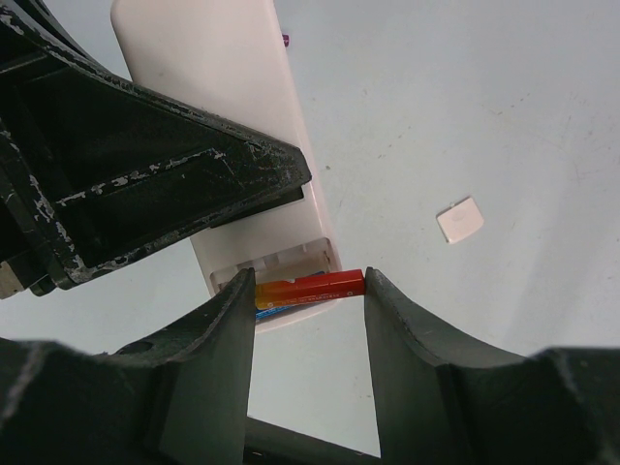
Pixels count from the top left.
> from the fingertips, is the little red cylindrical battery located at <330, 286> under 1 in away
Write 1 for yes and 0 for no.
1
